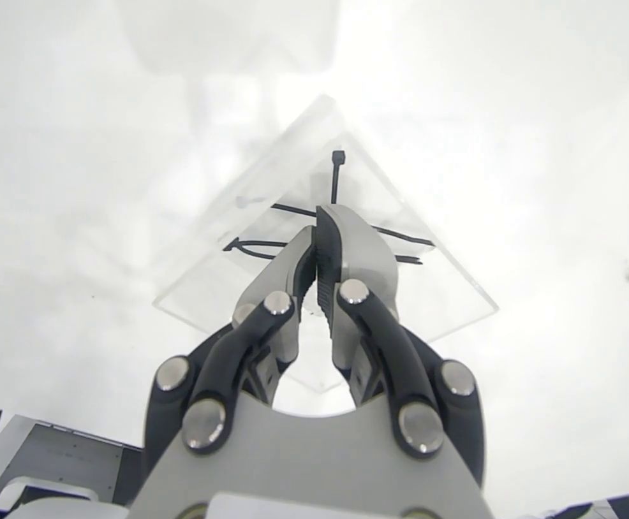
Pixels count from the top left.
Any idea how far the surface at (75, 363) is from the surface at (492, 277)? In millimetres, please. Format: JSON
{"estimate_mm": 271}
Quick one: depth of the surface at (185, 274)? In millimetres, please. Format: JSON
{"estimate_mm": 153}
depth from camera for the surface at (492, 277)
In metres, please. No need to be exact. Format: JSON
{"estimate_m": 0.16}
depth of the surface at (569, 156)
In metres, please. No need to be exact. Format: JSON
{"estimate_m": 0.11}
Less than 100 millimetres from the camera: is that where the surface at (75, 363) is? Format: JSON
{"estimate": false}
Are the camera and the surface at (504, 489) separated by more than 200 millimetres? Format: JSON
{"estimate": true}
